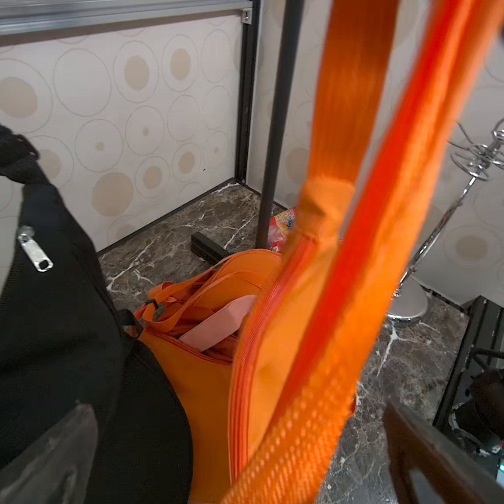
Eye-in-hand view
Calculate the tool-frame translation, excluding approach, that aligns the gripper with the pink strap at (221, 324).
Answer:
Left 28 mm; down 206 mm.
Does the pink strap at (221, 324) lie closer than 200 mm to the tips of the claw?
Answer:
No.
